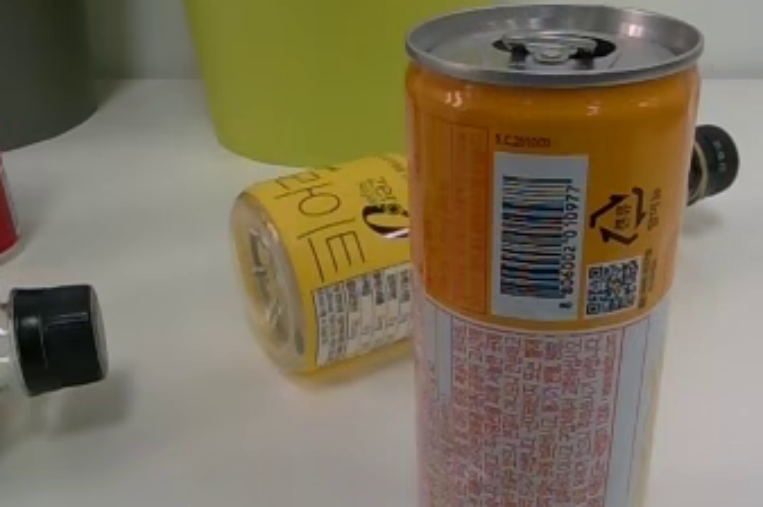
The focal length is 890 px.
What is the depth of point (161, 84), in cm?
61.1
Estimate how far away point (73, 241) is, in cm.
40.0
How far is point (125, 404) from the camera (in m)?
0.29
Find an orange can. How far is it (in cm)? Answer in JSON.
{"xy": [549, 188], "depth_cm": 14.3}
